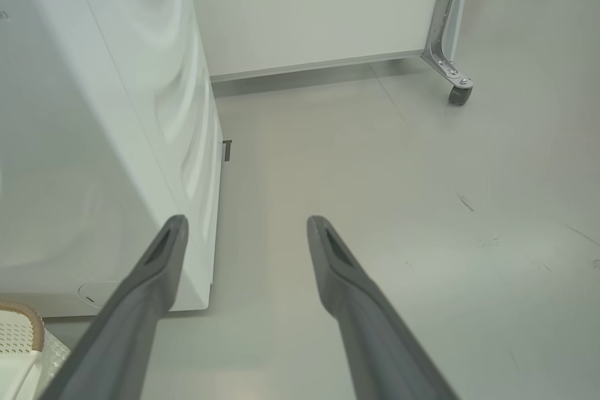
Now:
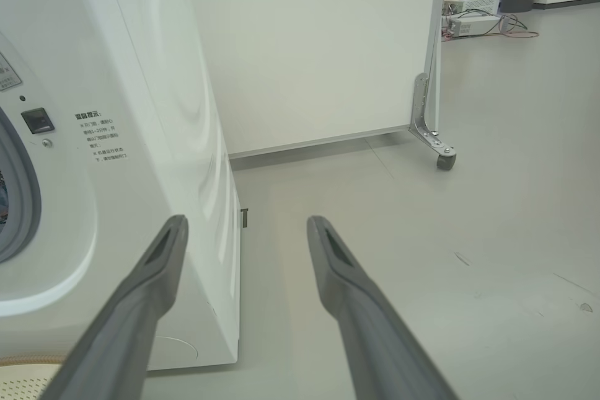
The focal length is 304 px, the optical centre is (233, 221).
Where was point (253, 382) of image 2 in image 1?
[224, 330]
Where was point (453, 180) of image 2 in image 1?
[466, 117]
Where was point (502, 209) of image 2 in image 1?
[516, 152]
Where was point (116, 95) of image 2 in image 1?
out of view
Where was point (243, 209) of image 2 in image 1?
[225, 141]
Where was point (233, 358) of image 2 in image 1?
[203, 305]
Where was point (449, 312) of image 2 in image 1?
[446, 263]
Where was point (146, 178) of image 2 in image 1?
[48, 58]
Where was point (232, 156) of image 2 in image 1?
[214, 79]
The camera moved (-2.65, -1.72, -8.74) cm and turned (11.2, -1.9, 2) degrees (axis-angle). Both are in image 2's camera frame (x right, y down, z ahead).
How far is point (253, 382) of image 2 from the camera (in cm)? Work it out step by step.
In image 1: (224, 330)
Lens distortion: small
Without the rotation = (224, 330) rotated by (-11.2, 1.9, -2) degrees = (239, 403)
Shift in y = 403 − 382 = 21 px
Pixels from centre = 403 − 221 = 182 px
Depth = (focal length × move down − pixels from centre × move ahead) ÷ shift = (304 × (-1.72) − 182 × (-8.74)) ÷ 21 = (-522.88 − (-1590.68)) ÷ 21 = 1067.8 ÷ 21 = 50.8 cm
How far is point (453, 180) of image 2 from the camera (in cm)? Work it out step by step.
In image 1: (466, 117)
Lens distortion: too large to triangulate
Depth ≈ 83.5 cm
